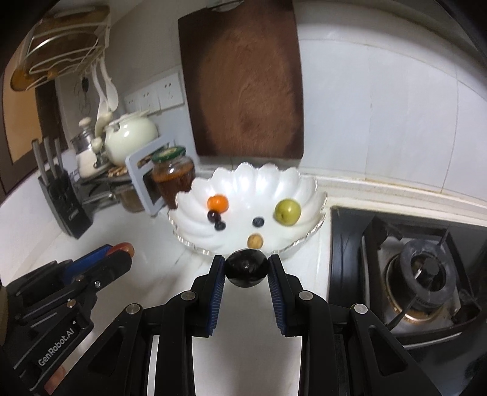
Prompt: Could you tell me the width of the green fruit near (288, 212)? A rough figure will do. Answer in a sentence.
Response: That'd be about 48 millimetres.

Prompt: Do you know how wide the dark round fruit near (246, 270) is? A rough figure will do. Tell me briefly.
Response: roughly 28 millimetres

Prompt: distance from camera to the green fruit near (288, 212)? A rough figure will do. Answer in a sentence.
Response: It's about 323 millimetres away.

Prompt: Out of the bowl and the dark round fruit near (246, 270), which is closer in? Tell me briefly.
Response: The dark round fruit, by the look of it.

Prompt: Which is at less depth: the orange fruit near (218, 203) or the small tan fruit near (254, 241)? Answer in a sentence.
Response: That would be the small tan fruit.

